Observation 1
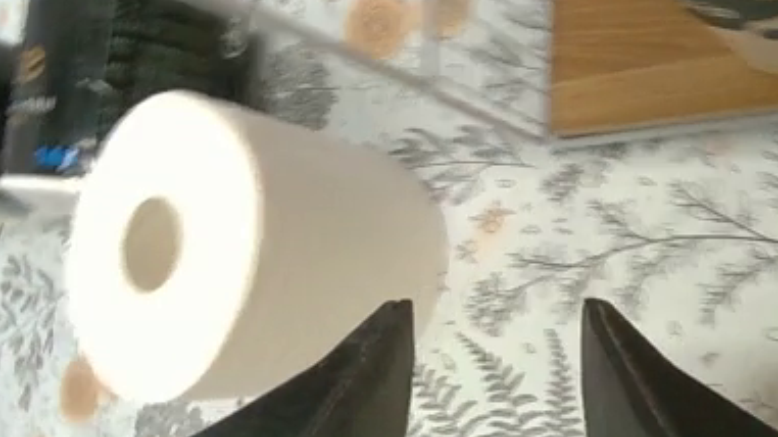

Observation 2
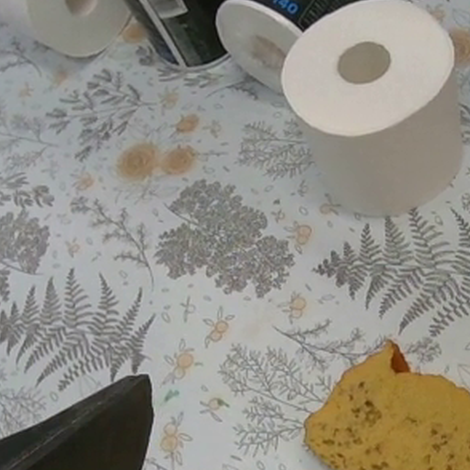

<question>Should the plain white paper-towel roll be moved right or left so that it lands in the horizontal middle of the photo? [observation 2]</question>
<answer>Left.</answer>
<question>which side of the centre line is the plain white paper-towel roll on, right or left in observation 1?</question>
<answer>Left.</answer>
